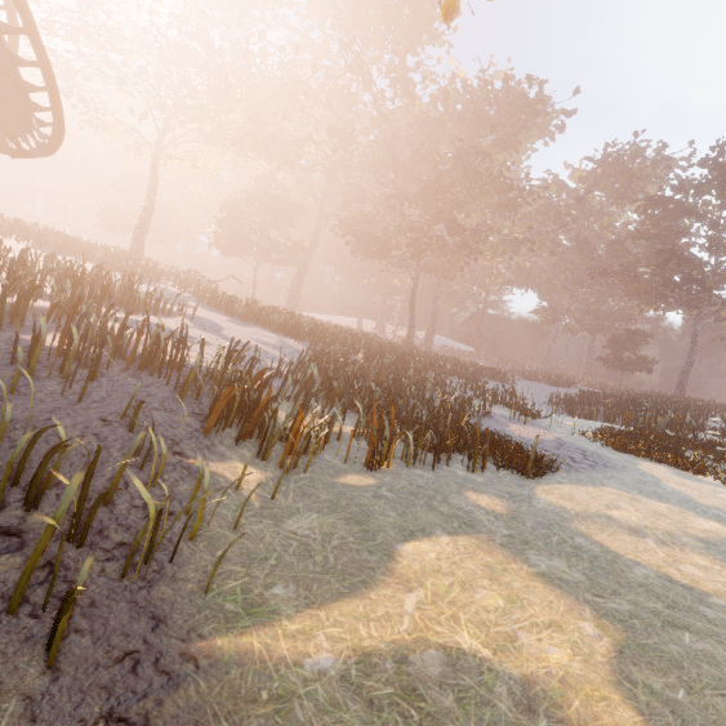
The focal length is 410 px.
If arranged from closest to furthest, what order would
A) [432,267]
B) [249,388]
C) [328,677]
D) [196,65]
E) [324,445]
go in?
[328,677], [249,388], [324,445], [196,65], [432,267]

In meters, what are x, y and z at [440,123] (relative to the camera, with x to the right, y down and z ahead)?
(7.49, -23.20, 38.63)

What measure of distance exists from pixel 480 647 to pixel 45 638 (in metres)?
3.56

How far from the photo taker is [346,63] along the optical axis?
32.8m

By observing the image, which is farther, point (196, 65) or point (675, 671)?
point (196, 65)

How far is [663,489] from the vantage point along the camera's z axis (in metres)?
10.3

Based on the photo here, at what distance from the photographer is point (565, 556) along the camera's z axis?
6.08 meters

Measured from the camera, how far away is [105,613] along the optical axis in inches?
132

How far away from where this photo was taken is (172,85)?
2818cm

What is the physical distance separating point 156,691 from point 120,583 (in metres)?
1.09

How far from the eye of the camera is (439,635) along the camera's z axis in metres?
4.10

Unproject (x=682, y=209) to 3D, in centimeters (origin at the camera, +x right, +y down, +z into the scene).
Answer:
(3209, -1547, 4005)

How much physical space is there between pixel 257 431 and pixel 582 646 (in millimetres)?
6203

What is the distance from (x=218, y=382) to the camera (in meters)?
9.94

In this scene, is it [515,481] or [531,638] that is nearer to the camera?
[531,638]

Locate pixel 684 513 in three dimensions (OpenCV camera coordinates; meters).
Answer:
(6.76, 3.15, 8.68)

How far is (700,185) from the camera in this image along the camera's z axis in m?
38.7

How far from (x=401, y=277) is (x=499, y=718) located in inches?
2720

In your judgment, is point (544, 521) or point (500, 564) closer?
point (500, 564)

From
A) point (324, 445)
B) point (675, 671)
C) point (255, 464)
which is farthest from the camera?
point (324, 445)

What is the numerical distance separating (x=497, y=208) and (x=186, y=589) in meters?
47.3

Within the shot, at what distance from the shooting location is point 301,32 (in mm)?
41550

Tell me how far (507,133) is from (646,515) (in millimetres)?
51111
